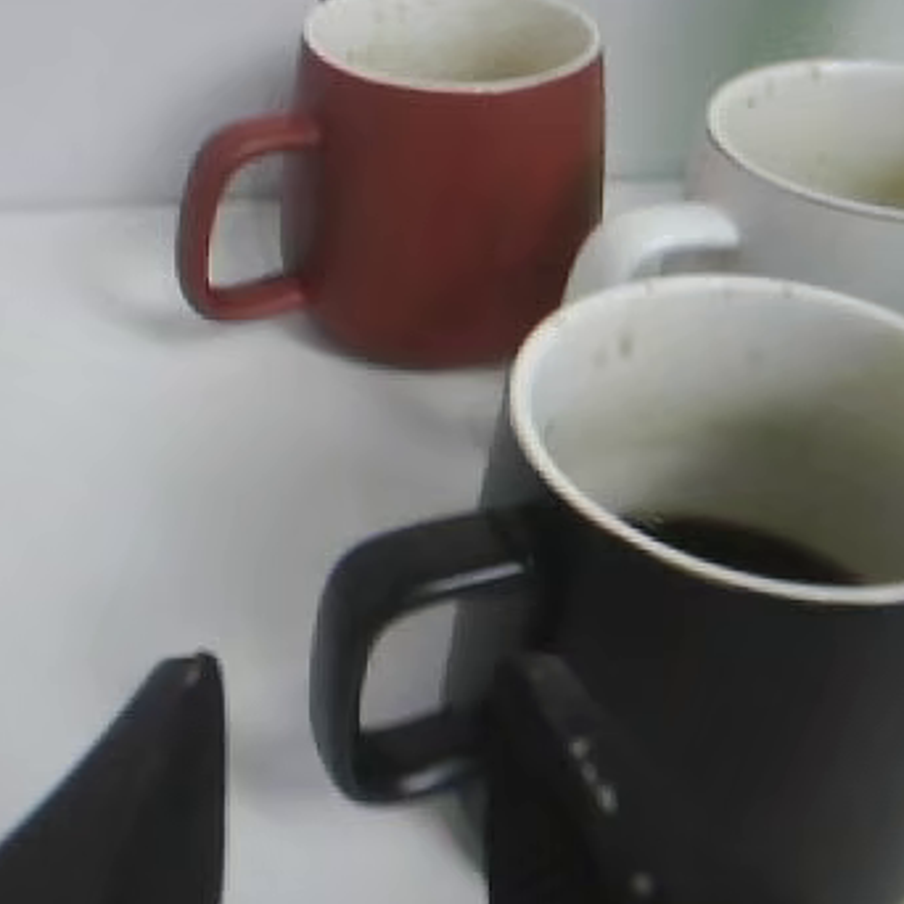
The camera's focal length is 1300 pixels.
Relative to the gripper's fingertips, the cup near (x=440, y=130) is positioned 2 cm right, 2 cm up and 22 cm forward.
